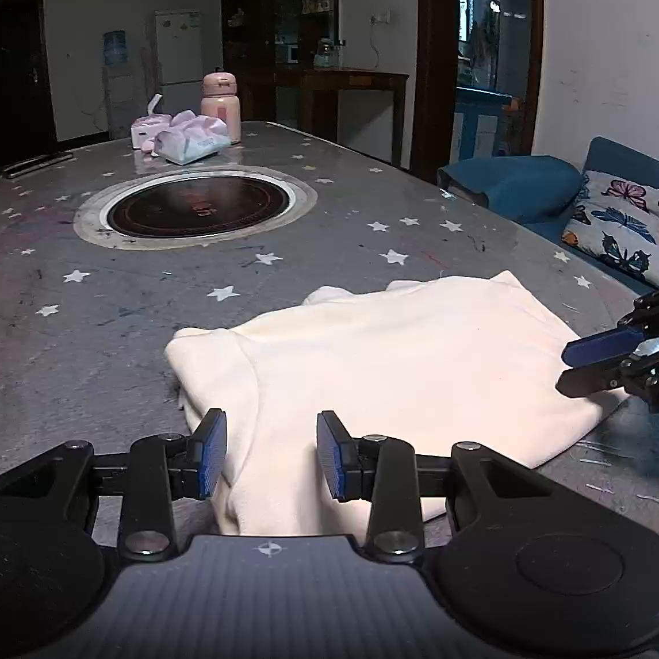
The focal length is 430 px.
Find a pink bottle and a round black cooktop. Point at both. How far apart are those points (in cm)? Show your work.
Pink bottle: pixel (219, 86), depth ≈ 74.4 cm
Round black cooktop: pixel (203, 206), depth ≈ 52.9 cm
Gap in the image plane ≈ 30.7 cm
Depth gap = 74.4 - 52.9 = 21.5 cm
Straight-line distance = √(gap in the image plane² + depth gap²) = √(30.7² + 21.5²) = 37.5 cm
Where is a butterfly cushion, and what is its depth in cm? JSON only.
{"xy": [628, 226], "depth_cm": 103.6}
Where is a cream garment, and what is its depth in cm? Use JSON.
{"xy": [436, 364], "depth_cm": 23.5}
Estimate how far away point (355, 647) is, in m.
0.039
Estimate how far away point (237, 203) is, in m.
0.531
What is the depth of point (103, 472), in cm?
8.8
